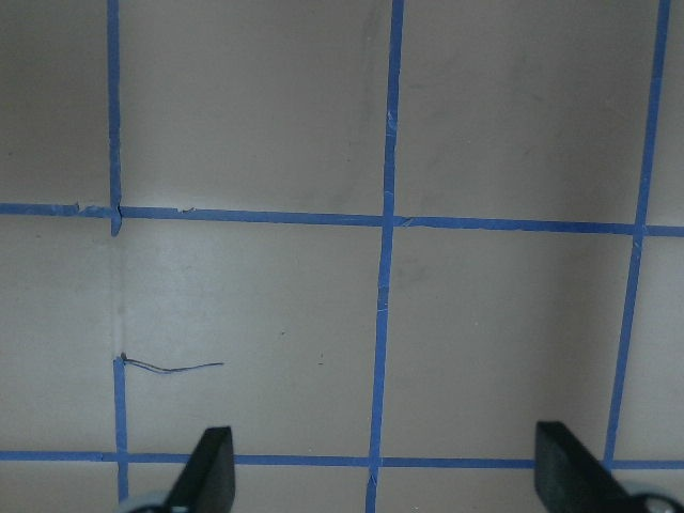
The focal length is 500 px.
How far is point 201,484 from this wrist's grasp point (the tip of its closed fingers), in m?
0.06

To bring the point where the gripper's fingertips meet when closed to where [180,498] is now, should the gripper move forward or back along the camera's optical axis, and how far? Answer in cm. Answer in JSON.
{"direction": "back", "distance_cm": 5.0}

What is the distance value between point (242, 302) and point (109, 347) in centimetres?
13.3

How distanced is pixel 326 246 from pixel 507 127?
0.20 meters

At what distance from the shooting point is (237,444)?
1.603 feet

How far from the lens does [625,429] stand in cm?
50.1

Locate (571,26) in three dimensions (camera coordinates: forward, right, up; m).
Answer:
(0.439, 0.201, 0.204)

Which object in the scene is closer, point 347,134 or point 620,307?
point 347,134

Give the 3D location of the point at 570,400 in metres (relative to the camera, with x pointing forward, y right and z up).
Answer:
(0.494, 0.225, -0.143)

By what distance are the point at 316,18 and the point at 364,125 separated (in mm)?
99

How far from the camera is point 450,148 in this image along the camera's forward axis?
1.482 ft

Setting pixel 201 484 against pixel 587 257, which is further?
pixel 587 257

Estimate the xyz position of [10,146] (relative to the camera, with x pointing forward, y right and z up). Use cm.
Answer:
(43.8, -29.6, 9.7)

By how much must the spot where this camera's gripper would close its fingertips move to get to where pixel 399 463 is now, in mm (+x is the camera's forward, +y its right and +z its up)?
(337, 43, -149)

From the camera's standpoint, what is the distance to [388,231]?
0.46 metres

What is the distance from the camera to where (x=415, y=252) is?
466mm

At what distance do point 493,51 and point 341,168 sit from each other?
0.554 ft

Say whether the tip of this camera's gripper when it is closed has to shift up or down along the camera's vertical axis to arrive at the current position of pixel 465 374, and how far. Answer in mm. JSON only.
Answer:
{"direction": "down", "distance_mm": 58}

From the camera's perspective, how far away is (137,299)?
0.46 meters

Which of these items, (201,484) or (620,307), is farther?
(620,307)

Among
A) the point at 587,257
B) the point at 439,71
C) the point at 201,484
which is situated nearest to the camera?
the point at 201,484

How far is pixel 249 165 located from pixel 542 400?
363mm

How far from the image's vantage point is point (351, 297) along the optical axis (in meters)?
0.47

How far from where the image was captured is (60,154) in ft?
1.45

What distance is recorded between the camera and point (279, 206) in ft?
1.49

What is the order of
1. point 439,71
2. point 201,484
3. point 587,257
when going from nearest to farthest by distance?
point 201,484, point 439,71, point 587,257

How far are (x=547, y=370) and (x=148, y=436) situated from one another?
39.6 cm
